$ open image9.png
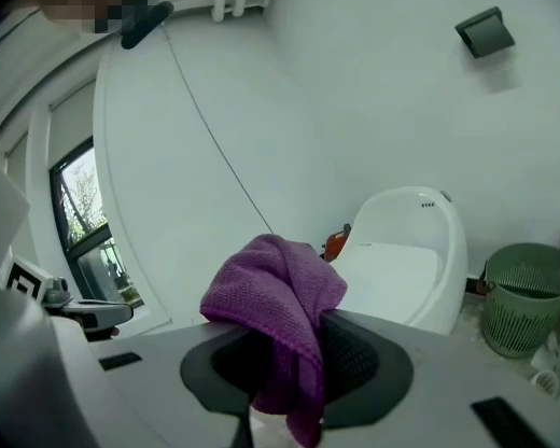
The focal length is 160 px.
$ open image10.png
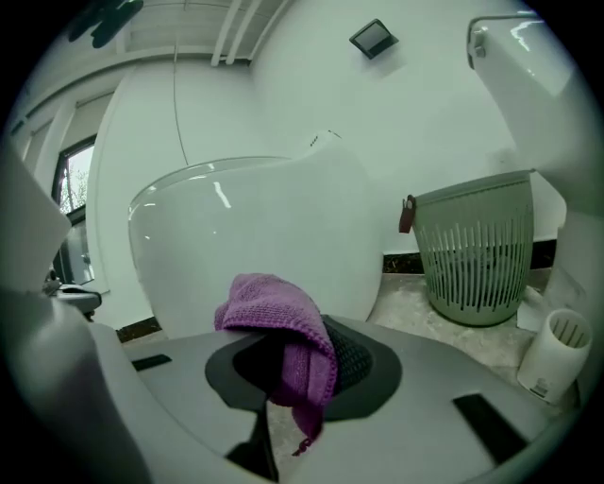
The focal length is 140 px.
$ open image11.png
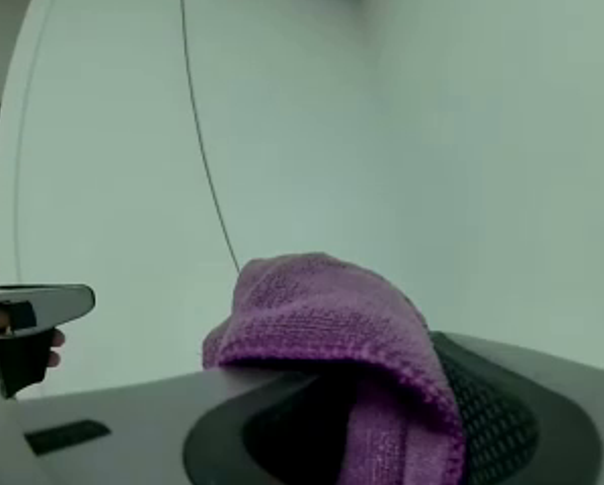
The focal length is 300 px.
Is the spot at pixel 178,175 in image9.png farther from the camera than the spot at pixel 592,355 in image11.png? Yes.
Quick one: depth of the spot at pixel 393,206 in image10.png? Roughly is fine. 559 mm.
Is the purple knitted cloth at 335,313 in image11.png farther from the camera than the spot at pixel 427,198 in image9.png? No.
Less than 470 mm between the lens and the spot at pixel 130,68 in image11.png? No.
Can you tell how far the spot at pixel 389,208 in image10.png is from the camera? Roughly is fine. 575 mm.
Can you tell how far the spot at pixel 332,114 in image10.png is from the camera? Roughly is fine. 620 mm.
